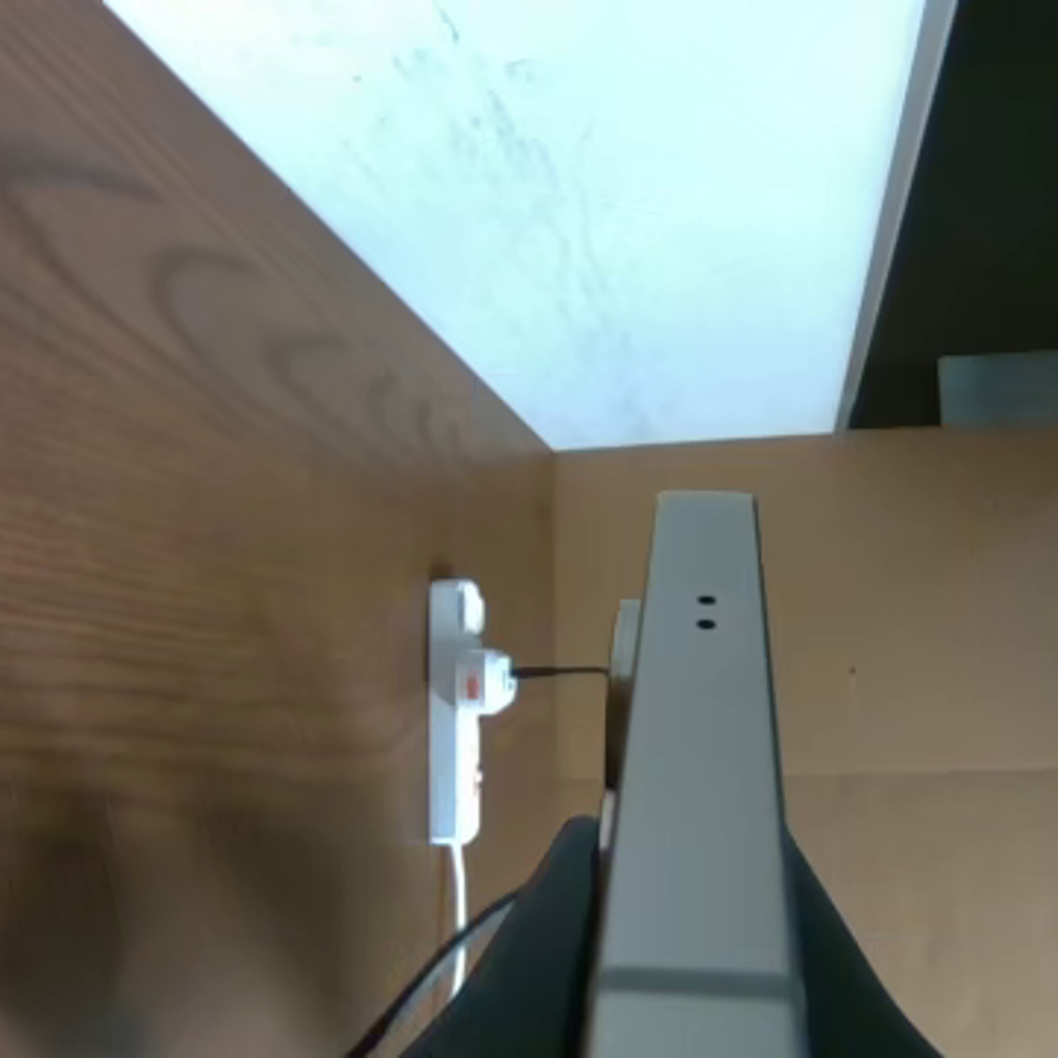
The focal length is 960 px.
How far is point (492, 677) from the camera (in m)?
0.741
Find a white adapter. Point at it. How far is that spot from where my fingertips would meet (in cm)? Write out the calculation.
Where the fingertips would meet: at (664, 868), depth ≈ 9.5 cm
White adapter: at (468, 671), depth ≈ 73.6 cm
Forward = object depth − fingertip depth = 73.6 − 9.5 = 64.1 cm
Right of the fingertips ≈ -15.7 cm
Down from the fingertips ≈ 7.5 cm
Total distance = √(forward² + right² + down²) = √(64.1² + (-15.7)² + 7.5²) = 66.4 cm
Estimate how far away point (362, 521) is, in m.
0.647
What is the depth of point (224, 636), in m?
0.476
